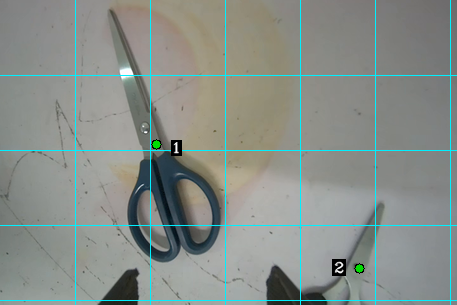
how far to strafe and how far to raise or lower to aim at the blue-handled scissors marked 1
Move 3.2 centimetres to the left and 3.0 centimetres up to align with the blue-handled scissors marked 1.
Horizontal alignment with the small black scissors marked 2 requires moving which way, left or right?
Pretty sure it's right.
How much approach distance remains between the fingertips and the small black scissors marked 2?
It's 3.0 centimetres.
